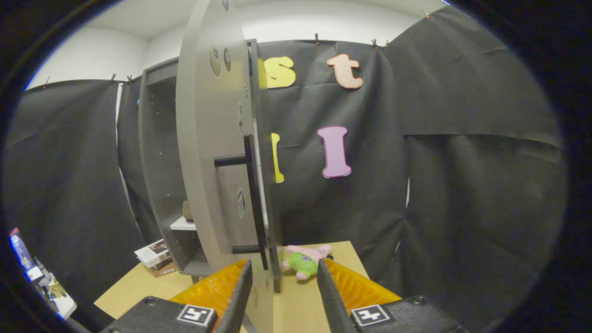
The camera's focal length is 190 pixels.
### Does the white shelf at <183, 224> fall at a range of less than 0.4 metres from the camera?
nope

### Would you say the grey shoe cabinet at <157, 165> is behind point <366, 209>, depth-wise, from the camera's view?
nope

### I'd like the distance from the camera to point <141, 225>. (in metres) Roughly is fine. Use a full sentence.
The z-distance from the camera to point <141, 225> is 0.94 metres.

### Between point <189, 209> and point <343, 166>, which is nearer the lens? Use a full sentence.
Comparing how far point <343, 166> and point <189, 209> are from the camera, the nearer is point <189, 209>.

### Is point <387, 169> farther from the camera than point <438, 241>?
yep

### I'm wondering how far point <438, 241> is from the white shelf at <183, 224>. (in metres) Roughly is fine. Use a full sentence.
The actual distance between the white shelf at <183, 224> and point <438, 241> is close to 1.21 metres.

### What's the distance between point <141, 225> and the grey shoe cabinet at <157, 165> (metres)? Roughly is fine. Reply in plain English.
Straight-line distance, point <141, 225> to the grey shoe cabinet at <157, 165>: 0.87 metres.

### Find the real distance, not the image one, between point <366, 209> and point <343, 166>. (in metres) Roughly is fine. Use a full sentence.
The Euclidean distance from point <366, 209> to point <343, 166> measures 0.34 metres.

